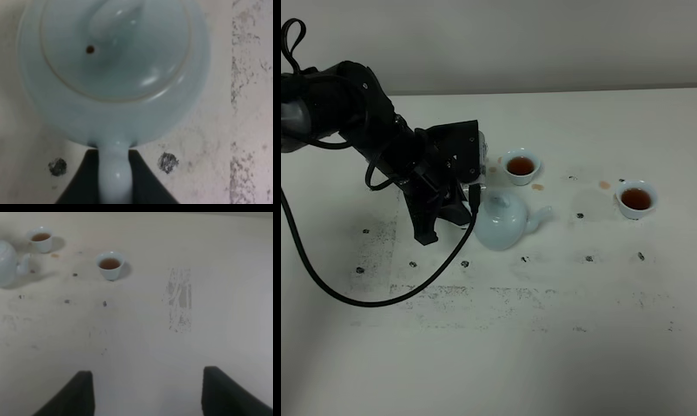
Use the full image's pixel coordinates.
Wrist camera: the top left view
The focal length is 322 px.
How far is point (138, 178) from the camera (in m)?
0.097
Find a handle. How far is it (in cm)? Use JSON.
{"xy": [114, 182], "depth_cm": 9.1}
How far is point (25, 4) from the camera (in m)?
0.191
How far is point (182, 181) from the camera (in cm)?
18.0
